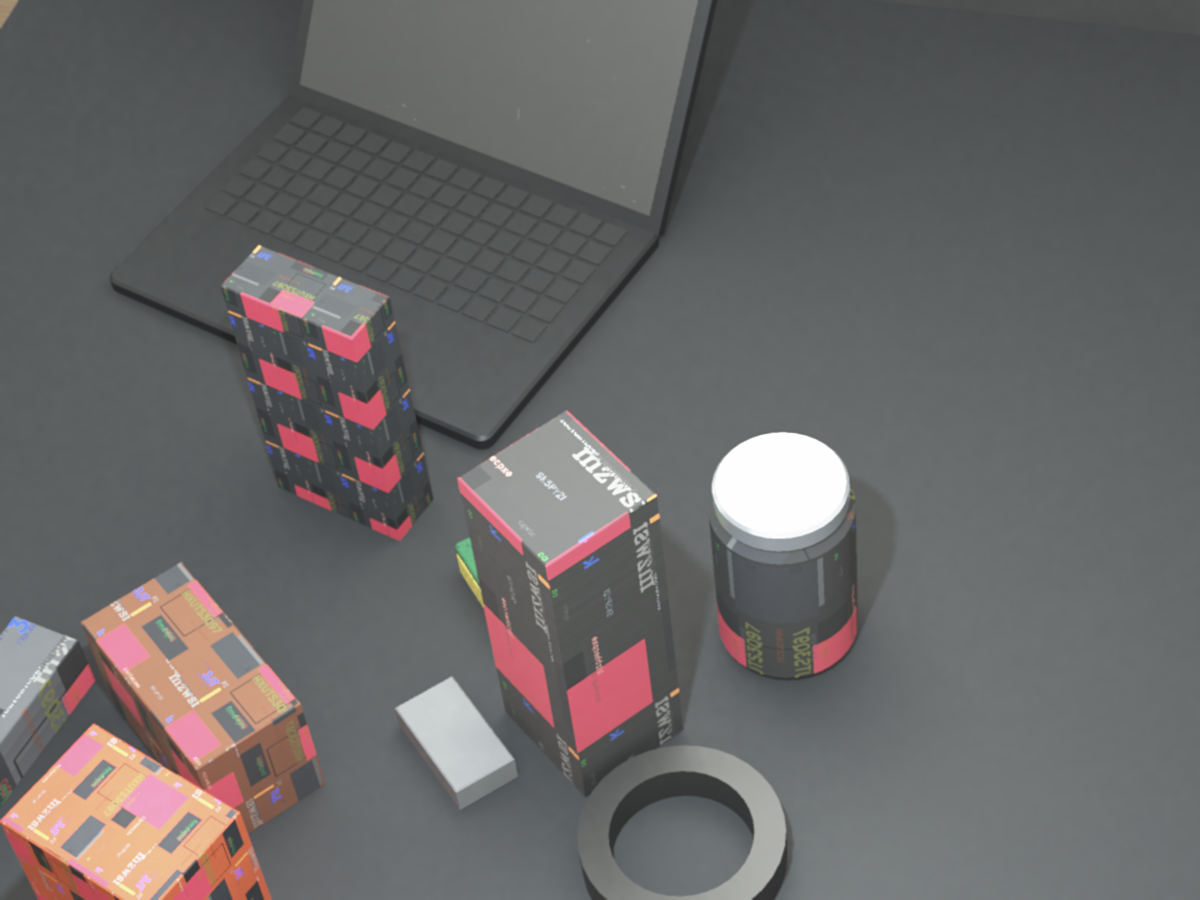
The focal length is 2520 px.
Operator: Measure the straight-line distance from the laptop near (454,183) to the box near (330,390). (in meters) Just the number.
Robot: 0.30
Operator: Measure the straight-line distance from pixel (323,262) to pixel (287,241). (in meters) Just the number.
Robot: 0.03
Operator: Measure the straight-line distance from pixel (759,818) to pixel (485,446). (in meters) Just the number.
Robot: 0.32
Operator: Measure the straight-line distance from pixel (851,414) to pixel (358,518). (in meters) Just the number.
Robot: 0.30
Operator: Could you estimate how far the box near (330,390) is from the camera (meters)? Just the number.
Robot: 1.40
